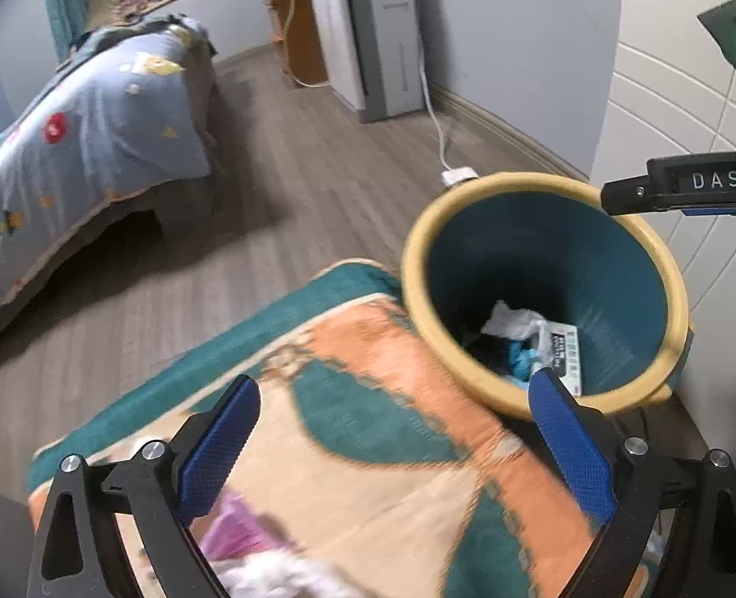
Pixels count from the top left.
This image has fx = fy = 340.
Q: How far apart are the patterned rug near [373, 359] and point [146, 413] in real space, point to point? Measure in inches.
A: 8.5 inches
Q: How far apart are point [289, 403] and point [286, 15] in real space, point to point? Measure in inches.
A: 64.4 inches
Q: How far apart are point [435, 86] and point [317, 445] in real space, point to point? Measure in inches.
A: 45.6 inches
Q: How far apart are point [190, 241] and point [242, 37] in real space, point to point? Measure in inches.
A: 107.4 inches
